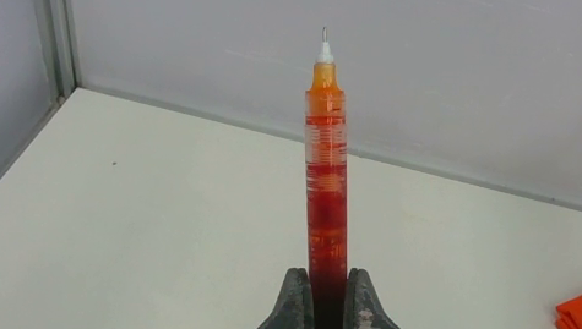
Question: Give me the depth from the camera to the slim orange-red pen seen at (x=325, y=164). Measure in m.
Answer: It's about 0.122 meters away.

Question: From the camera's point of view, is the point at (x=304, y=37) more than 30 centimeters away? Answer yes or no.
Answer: yes

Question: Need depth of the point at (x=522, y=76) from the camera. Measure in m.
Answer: 0.633 meters from the camera.

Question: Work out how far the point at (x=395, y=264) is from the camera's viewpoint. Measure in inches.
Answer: Somewhere near 22.7 inches.

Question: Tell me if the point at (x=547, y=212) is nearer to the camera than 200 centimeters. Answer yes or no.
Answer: yes

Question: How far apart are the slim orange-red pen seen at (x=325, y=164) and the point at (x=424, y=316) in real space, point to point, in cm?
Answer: I'd say 45.8 centimeters.

